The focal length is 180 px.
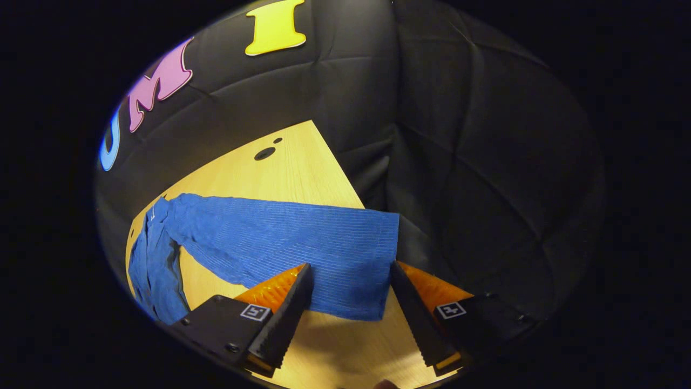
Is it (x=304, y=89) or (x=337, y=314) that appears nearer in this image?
(x=337, y=314)

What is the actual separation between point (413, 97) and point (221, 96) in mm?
531

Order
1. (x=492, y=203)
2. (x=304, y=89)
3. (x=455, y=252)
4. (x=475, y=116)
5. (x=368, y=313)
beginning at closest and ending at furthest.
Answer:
(x=368, y=313)
(x=475, y=116)
(x=492, y=203)
(x=304, y=89)
(x=455, y=252)

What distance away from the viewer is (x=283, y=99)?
378 mm

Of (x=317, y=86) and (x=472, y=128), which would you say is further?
(x=317, y=86)

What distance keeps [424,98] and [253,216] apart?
0.492 metres

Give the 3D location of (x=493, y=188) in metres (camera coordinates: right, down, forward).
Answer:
(0.323, -0.027, 0.279)

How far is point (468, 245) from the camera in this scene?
0.393 m

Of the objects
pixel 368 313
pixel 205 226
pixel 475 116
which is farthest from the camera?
pixel 475 116

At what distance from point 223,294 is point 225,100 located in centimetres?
48.8

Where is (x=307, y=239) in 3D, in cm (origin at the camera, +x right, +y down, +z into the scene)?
(-4.1, 4.7, 17.1)

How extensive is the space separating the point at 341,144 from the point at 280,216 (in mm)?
414

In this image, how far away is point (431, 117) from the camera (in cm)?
37.2

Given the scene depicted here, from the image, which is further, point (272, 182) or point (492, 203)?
point (492, 203)

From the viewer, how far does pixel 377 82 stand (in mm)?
396

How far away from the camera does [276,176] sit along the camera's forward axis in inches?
10.49

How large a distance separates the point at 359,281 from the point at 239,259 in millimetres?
137

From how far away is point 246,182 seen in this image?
0.272m

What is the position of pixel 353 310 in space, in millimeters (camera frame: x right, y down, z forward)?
(5, 102, 113)

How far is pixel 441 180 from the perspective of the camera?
0.438 m

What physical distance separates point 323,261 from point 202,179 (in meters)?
0.433

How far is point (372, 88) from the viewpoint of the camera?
0.411m

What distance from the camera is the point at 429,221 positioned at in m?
0.553
